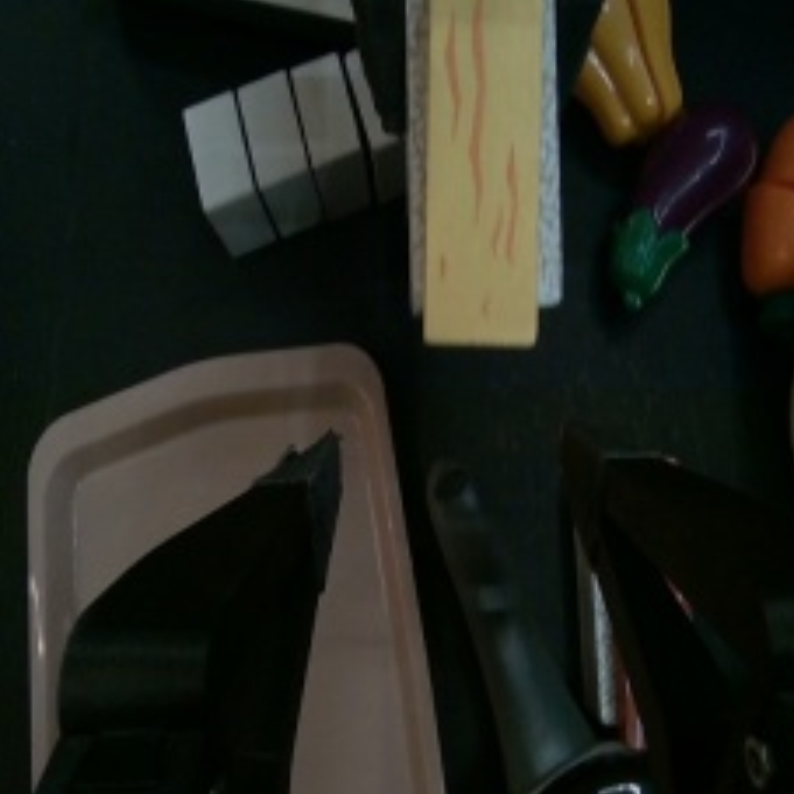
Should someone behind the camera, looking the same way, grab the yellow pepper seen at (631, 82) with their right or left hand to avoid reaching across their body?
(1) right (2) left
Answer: 1
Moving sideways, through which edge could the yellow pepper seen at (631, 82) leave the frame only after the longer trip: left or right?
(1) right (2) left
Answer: 2
